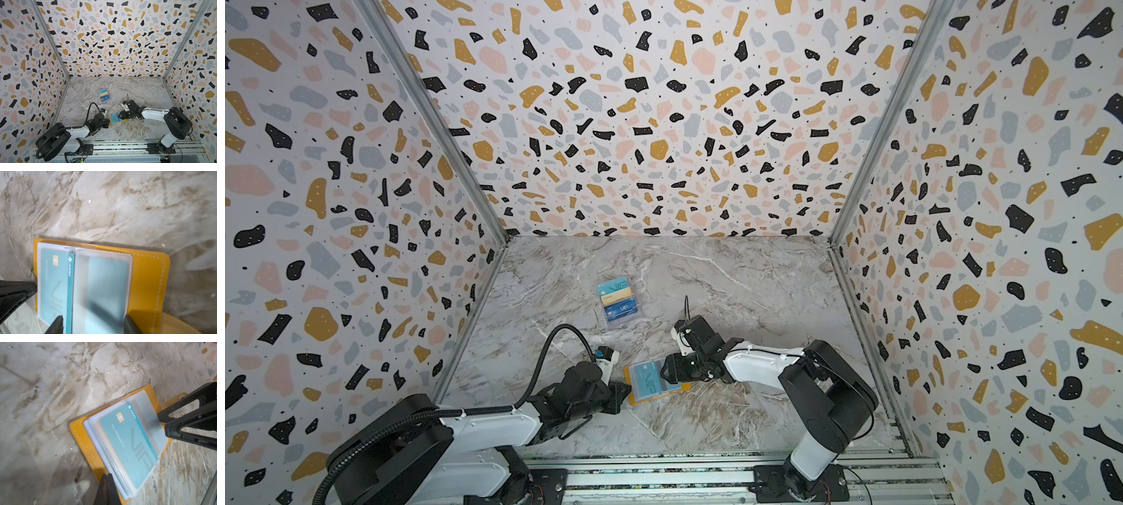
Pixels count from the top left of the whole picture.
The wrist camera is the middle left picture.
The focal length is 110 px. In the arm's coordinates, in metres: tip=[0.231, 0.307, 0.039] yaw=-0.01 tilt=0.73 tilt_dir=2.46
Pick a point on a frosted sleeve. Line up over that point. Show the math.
Frosted sleeve: pixel (100, 288)
Spot straight below the gripper: (98, 315)
Error right in the picture ≈ 0.002 m
Error up in the picture ≈ 0.024 m
Picture right, in the arm's axes = (cos(yaw), sin(yaw)) = (cos(-0.01), sin(-0.01)) = (1.000, -0.010)
Picture up, in the arm's axes = (-sin(yaw), cos(yaw)) = (0.010, 1.000)
Move = error right × picture right + error up × picture up = 0.002 × (1.000, -0.010) + 0.024 × (0.010, 1.000) = (0.002, 0.024) m
Target = tip + move = (0.231, 0.307) + (0.002, 0.024) = (0.233, 0.331) m
Distance to move = √(0.002² + 0.024²) = 0.024 m
Lined up to begin with (within 0.02 m)? 0.024 ≥ 0.02, so no
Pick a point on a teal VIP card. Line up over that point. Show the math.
Teal VIP card: pixel (54, 288)
Spot straight below the gripper: (98, 315)
Error right in the picture ≈ -0.056 m
Error up in the picture ≈ 0.014 m
Picture right, in the arm's axes = (cos(yaw), sin(yaw)) = (cos(-0.01), sin(-0.01)) = (1.000, -0.010)
Picture up, in the arm's axes = (-sin(yaw), cos(yaw)) = (0.010, 1.000)
Move = error right × picture right + error up × picture up = -0.056 × (1.000, -0.010) + 0.014 × (0.010, 1.000) = (-0.056, 0.015) m
Target = tip + move = (0.231, 0.307) + (-0.056, 0.015) = (0.175, 0.322) m
Distance to move = √((-0.056)² + 0.015²) = 0.058 m
Lined up to begin with (within 0.02 m)? 0.058 ≥ 0.02, so no
